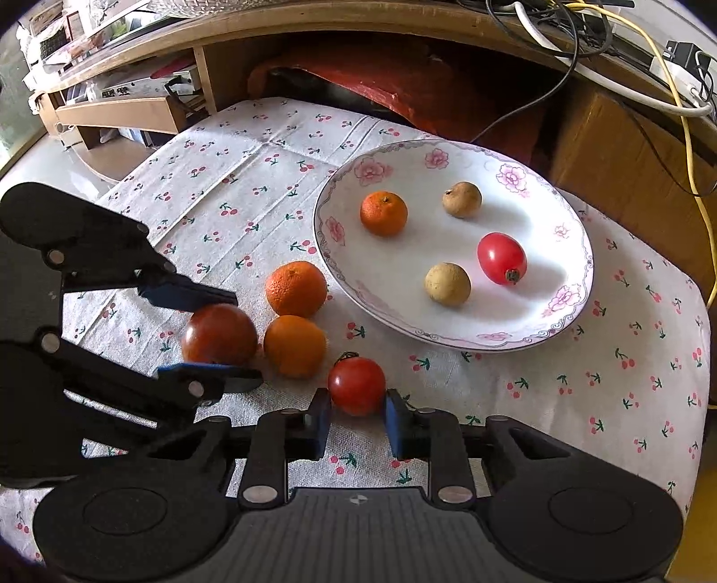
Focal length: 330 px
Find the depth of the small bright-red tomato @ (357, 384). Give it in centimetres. Maybe 14.0 centimetres.
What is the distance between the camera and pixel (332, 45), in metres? 0.309 metres, roughly.
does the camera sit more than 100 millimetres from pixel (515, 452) nope
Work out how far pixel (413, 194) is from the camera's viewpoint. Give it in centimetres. 23.6 centimetres, roughly.
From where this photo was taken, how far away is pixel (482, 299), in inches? Roughly 7.4 inches.
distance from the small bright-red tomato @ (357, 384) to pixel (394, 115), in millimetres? Close to 289 millimetres.
